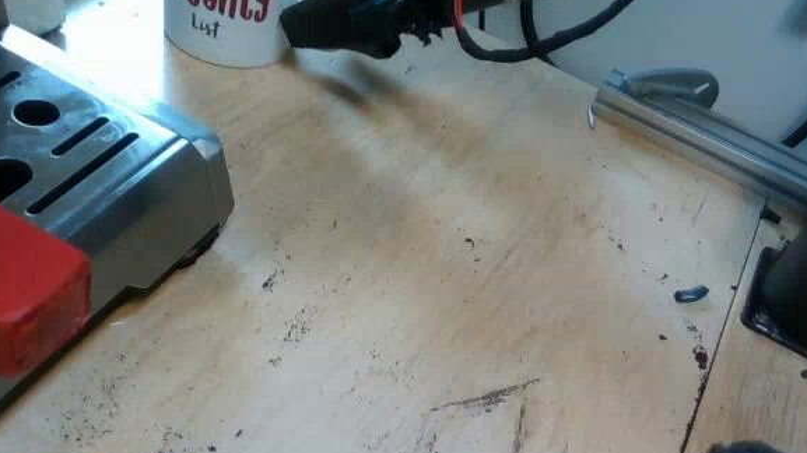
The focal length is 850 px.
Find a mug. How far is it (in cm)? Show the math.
Pixel: (228, 21)
Endpoints: (164, 19), (279, 19)
Size in pixels = 279 − 164 = 115 px
Real size ≈ 6.9 cm
Depth = focal length × real size / size in pixels = 850 × 6.9 / 115 = 51.0 cm
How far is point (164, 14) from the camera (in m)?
0.519
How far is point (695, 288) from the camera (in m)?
0.488
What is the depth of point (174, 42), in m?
0.519
